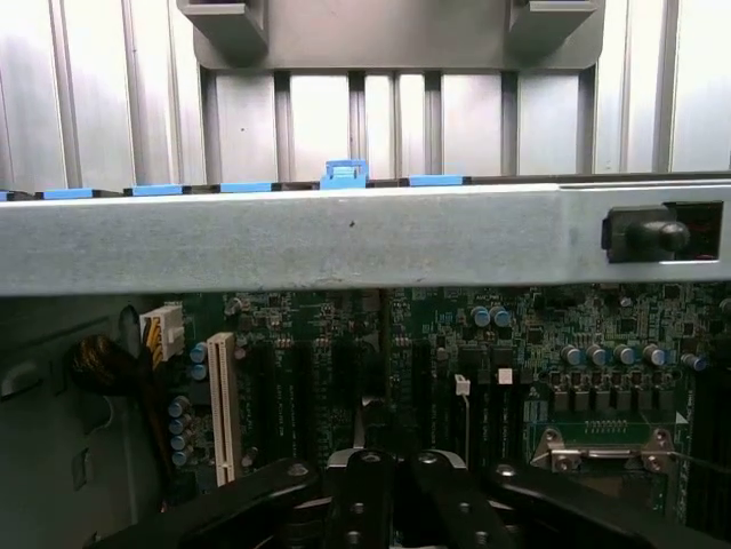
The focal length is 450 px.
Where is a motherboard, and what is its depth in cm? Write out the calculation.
Location: (569, 380)
Endpoints: (170, 403), (692, 403)
Size in pixels = 692 - 170 = 522 px
True size ≈ 27.1 cm
Distance from the camera = focal length · true size / size in pixels = 450 · 27.1 / 522 = 23.4 cm
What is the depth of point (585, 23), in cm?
22.3
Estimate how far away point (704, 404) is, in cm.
22.7
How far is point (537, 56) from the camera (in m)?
0.228
